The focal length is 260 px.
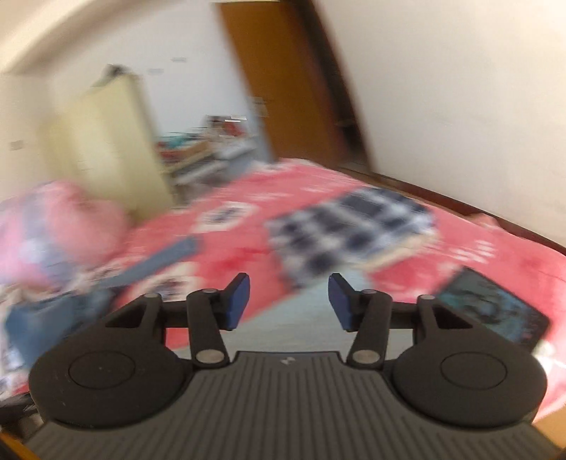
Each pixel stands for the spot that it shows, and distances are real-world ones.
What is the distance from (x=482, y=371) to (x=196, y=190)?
2327mm

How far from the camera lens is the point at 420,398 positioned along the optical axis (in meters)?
0.045

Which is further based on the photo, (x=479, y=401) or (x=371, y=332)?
(x=371, y=332)

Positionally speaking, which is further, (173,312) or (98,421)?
(173,312)

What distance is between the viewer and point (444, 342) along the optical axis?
0.062 metres

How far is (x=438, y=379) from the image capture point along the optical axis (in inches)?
1.93

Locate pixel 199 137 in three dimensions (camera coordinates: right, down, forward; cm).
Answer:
(-85.7, -95.6, 229.8)

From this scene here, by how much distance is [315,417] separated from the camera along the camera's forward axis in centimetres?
4.3

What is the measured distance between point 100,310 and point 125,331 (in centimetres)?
70.5

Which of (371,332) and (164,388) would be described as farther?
(371,332)

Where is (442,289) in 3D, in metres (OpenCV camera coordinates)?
(0.212, 0.073, 0.314)

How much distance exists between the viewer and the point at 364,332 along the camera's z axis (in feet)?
0.242

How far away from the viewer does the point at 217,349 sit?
65mm

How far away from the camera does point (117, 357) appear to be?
53 millimetres

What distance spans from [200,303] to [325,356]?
5.2 centimetres

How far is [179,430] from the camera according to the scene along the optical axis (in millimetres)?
37

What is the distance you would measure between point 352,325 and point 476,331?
0.049 metres
